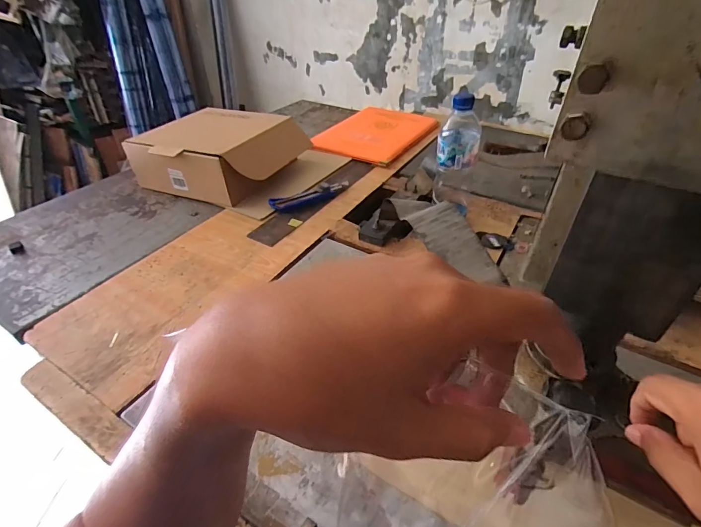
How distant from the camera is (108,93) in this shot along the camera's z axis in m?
2.15

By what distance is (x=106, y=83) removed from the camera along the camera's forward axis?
2.11 metres

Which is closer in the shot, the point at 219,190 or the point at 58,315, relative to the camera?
the point at 58,315

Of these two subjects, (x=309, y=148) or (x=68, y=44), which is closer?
(x=309, y=148)

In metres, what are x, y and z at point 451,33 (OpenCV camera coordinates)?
(0.399, -0.911, 1.514)

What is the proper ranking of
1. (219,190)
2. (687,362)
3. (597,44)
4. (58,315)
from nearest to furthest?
(597,44) < (687,362) < (58,315) < (219,190)

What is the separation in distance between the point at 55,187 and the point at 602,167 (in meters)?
2.92

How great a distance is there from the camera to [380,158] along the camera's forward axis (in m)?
0.93

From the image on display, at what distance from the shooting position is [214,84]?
6.987 ft

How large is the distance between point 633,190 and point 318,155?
0.78m

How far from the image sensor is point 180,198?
82.9 cm

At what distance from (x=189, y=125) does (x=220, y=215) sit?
0.26 meters

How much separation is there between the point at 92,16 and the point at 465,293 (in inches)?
107.50

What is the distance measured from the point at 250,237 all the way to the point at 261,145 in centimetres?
21.5

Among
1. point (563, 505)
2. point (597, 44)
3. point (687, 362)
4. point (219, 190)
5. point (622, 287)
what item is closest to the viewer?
point (597, 44)

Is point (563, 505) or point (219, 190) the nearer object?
point (563, 505)

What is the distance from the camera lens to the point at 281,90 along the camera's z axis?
6.922 feet

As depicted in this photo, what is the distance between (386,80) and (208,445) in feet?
6.06

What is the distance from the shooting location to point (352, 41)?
176.4 centimetres

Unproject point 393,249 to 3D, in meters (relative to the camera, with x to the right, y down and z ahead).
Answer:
(0.077, -0.025, 0.674)

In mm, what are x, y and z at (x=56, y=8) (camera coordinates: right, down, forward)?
(-1402, -1213, 1819)

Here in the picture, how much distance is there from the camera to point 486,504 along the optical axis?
345 millimetres

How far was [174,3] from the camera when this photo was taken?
1.93m
